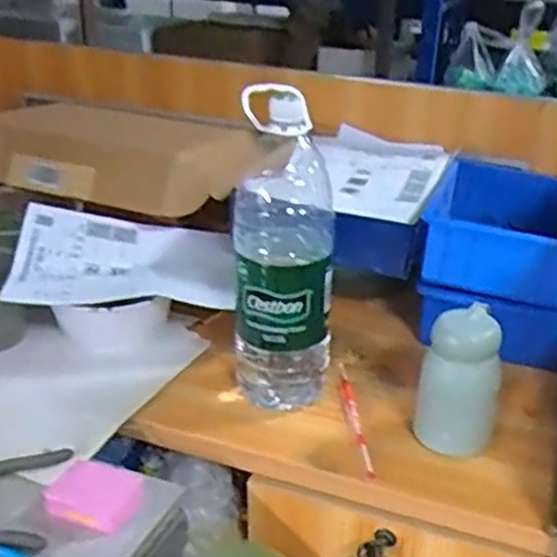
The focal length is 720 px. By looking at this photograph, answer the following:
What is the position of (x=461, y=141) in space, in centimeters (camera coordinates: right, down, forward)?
(28.0, -21.0, 110.3)

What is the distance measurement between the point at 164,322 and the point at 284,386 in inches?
7.42

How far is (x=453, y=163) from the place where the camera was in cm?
102.5

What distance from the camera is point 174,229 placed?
1000 millimetres

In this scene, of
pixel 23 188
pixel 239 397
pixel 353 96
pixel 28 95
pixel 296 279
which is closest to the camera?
pixel 296 279

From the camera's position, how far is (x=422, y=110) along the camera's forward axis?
1.10m

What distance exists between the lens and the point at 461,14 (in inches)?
101.07

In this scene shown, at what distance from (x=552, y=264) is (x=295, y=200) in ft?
1.07

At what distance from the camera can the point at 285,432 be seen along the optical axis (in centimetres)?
75.3

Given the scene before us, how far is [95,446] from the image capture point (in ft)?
2.44

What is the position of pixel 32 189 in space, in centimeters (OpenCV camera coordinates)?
(-34.1, -12.3, 103.8)

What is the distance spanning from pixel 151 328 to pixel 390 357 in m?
0.30

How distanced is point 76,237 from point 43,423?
0.24m

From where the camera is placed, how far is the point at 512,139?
108.3 centimetres

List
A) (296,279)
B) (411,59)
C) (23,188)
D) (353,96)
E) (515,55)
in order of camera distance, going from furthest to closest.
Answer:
1. (411,59)
2. (515,55)
3. (353,96)
4. (23,188)
5. (296,279)

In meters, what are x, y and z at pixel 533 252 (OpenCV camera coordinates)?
(0.298, -0.030, 0.829)

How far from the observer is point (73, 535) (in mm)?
633

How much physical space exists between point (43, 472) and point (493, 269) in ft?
1.79

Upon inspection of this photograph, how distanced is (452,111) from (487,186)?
0.421 ft

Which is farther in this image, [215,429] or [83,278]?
[83,278]

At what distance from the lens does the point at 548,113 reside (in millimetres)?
1045

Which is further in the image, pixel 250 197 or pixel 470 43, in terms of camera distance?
pixel 470 43

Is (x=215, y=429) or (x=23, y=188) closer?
(x=215, y=429)
